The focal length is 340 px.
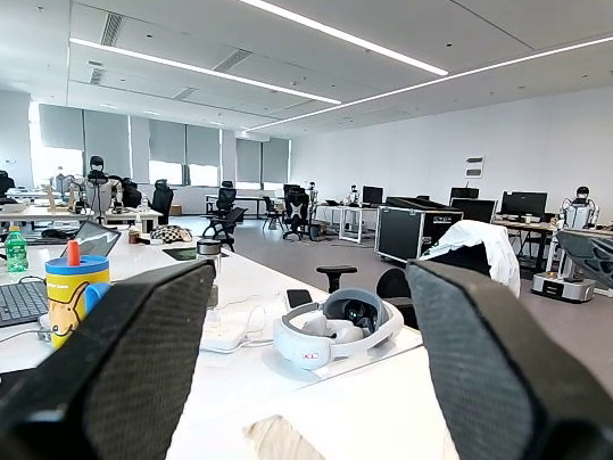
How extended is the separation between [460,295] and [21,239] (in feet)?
5.016

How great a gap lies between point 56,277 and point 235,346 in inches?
13.67

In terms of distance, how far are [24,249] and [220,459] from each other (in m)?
1.218

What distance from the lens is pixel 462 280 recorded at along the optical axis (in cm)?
7.3

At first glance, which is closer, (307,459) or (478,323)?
(478,323)

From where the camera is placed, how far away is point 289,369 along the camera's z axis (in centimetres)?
63.2

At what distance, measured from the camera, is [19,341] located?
697 millimetres

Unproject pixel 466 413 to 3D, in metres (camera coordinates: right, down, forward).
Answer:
(0.032, 0.037, 0.067)

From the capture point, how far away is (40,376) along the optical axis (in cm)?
5.2

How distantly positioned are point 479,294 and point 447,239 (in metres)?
1.961

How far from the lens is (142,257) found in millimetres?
1508

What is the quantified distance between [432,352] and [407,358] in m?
0.678

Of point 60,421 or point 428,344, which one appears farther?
point 428,344

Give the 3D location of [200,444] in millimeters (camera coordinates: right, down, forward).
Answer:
(-137, 278, 435)

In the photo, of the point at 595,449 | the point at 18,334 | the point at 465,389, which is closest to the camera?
the point at 595,449

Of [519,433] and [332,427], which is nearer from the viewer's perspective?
[519,433]

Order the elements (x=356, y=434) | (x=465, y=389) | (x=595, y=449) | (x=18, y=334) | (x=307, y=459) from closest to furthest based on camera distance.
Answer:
(x=595, y=449), (x=465, y=389), (x=307, y=459), (x=356, y=434), (x=18, y=334)

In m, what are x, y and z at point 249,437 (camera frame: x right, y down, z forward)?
(-0.025, 0.090, 0.146)

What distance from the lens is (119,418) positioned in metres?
0.057

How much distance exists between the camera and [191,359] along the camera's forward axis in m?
0.083

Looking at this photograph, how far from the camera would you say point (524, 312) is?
6.4cm

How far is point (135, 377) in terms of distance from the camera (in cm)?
6.1

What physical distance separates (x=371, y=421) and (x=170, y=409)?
19.71 inches
